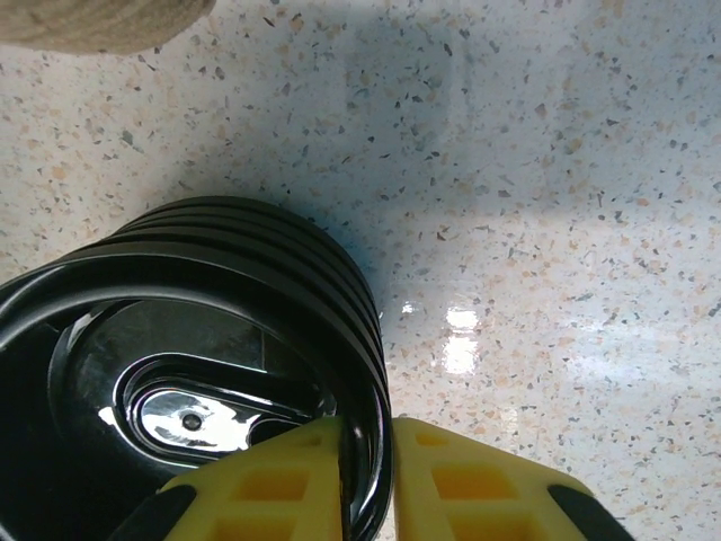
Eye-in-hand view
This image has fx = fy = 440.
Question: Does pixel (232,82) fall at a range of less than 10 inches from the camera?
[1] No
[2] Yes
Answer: 2

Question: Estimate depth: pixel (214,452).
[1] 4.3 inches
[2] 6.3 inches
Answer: 1

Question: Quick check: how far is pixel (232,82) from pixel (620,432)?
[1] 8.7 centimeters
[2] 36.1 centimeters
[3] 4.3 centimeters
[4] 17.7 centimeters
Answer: 4

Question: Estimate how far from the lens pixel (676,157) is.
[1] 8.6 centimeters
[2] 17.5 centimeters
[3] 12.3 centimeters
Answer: 3

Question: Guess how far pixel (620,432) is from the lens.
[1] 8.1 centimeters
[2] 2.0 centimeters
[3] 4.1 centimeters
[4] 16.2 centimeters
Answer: 4

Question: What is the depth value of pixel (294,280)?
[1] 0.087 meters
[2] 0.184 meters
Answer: 1

